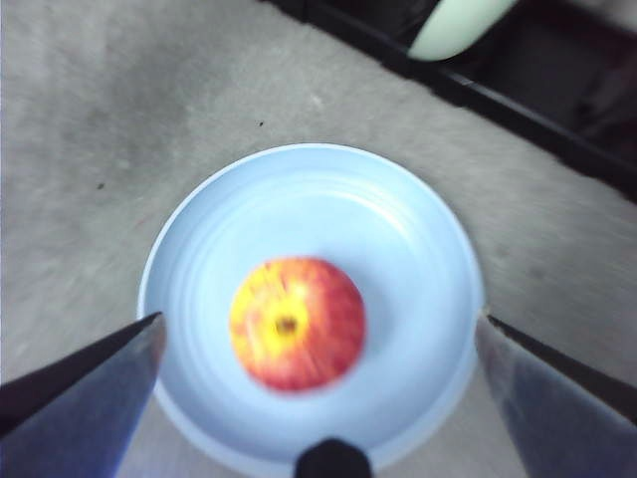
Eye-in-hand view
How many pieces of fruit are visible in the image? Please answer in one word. One
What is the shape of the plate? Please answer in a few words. Round, with a raised rim
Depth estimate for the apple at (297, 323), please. 21.4 centimeters
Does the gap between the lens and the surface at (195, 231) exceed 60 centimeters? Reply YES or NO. NO
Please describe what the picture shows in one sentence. A red and yellow apple rests on a light blue plate on a grey surface, with dark gripper parts at the lower edge and a black object holding something pale green at the upper right.
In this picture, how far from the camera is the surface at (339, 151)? 29.6 centimeters
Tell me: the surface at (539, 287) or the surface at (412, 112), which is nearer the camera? the surface at (539, 287)
